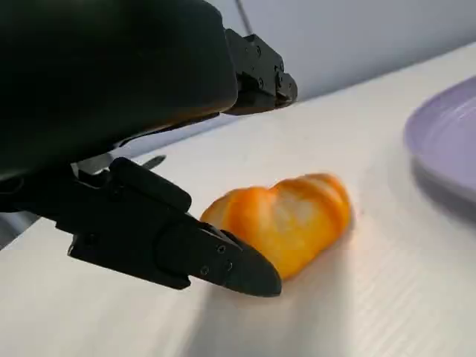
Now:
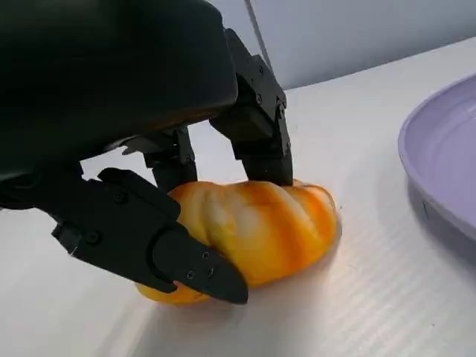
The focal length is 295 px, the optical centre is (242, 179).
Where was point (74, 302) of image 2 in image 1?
[130, 303]
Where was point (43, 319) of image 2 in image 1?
[105, 320]
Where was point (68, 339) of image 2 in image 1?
[137, 330]
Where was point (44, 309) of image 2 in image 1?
[101, 312]
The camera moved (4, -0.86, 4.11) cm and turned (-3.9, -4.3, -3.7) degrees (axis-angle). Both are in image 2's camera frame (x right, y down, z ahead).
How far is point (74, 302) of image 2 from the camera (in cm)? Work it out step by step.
In image 1: (130, 303)
Lens distortion: small
With the camera's turn undone = (130, 303) rotated by (3.9, 4.3, 3.7) degrees = (150, 271)
Disparity in x = 150 − 74 = 76 px
Pixels from centre = 150 − 242 = -92 px
Depth = (focal length × move right − pixels from centre × move ahead) ÷ disparity = (295 × 4 − (-92) × 4.11) ÷ 76 = (1180 − (-378.12)) ÷ 76 = 1558.12 ÷ 76 = 20.5 cm
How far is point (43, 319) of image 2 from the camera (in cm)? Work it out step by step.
In image 1: (105, 320)
Lens distortion: small
With the camera's turn undone = (105, 320) rotated by (3.9, 4.3, 3.7) degrees = (127, 284)
Disparity in x = 127 − 43 = 84 px
Pixels from centre = 127 − 242 = -115 px
Depth = (focal length × move right − pixels from centre × move ahead) ÷ disparity = (295 × 4 − (-115) × 4.11) ÷ 84 = (1180 − (-472.65)) ÷ 84 = 1652.65 ÷ 84 = 19.7 cm
